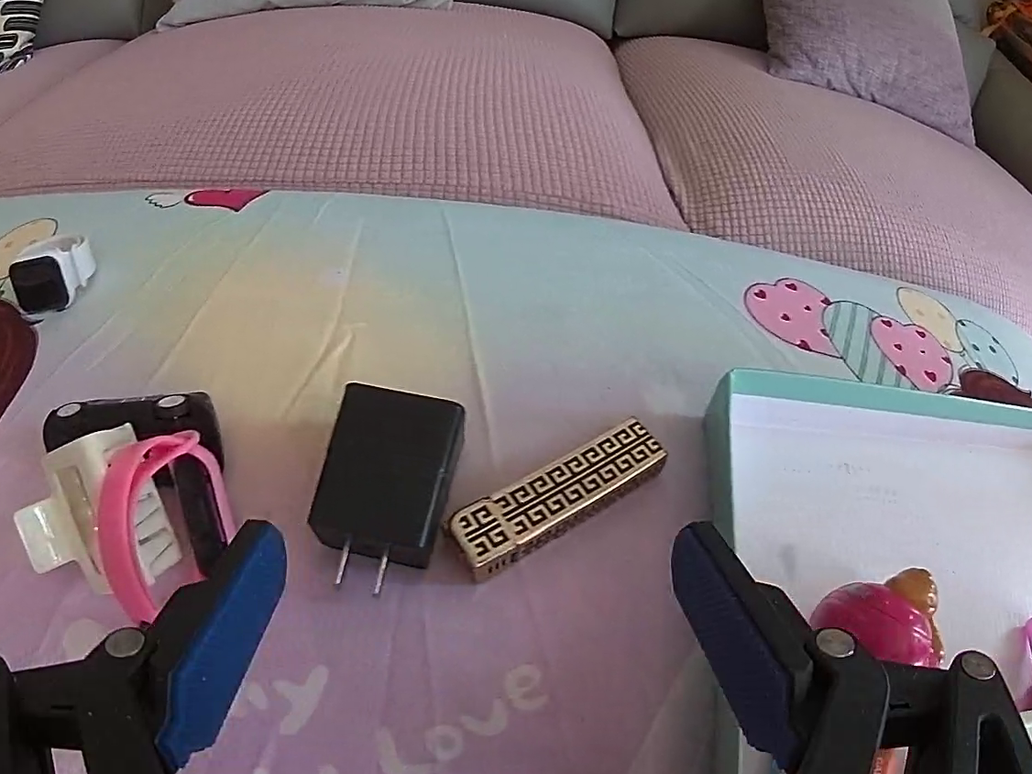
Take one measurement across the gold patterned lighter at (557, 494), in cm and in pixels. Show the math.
True span ≈ 2.1 cm
Edge pixels: (542, 469), (575, 524)
Span in the image = √((575 − 542)² + (524 − 469)²) = 64 px
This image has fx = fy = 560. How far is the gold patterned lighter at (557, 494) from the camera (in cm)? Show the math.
Distance = focal length × true span / span in the image = 560 × 2.1 / 64 = 18.4 cm
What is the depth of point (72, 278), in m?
0.24
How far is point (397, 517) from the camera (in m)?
0.16
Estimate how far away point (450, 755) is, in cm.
13.8
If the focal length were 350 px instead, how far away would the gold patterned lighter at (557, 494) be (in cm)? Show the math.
Distance = focal length × true span / span in the image = 350 × 2.1 / 64 = 11.5 cm
